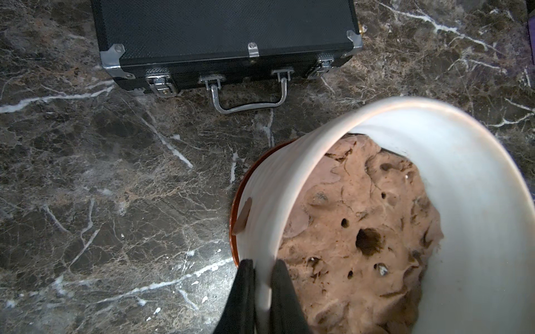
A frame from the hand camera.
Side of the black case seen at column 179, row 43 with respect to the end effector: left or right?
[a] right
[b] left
b
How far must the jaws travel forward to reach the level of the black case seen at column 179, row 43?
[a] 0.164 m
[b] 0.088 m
a
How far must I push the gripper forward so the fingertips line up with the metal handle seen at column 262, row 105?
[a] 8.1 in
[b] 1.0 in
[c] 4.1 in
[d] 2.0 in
a
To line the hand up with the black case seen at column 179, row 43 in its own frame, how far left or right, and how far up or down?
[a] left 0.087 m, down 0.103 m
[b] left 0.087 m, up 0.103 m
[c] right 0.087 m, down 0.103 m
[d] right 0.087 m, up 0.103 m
b
